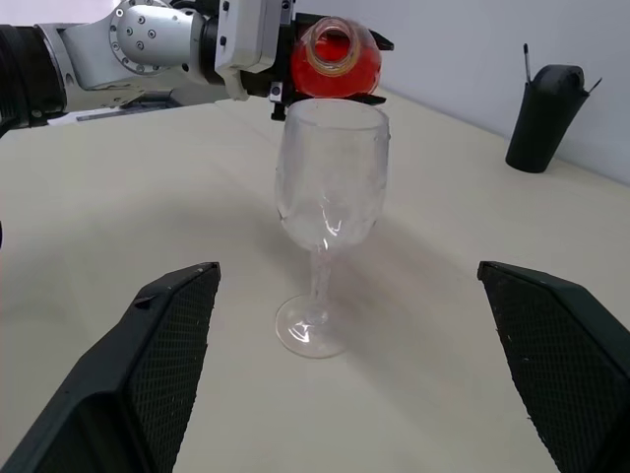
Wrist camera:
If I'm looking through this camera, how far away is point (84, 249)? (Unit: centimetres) 39.4cm
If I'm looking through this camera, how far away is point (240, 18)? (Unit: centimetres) 23.5cm
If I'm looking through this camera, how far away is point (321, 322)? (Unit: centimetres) 33.2cm
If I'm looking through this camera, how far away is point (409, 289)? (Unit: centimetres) 37.3cm
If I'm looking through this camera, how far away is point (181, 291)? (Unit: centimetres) 8.0cm
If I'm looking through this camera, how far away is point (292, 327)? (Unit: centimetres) 32.7cm
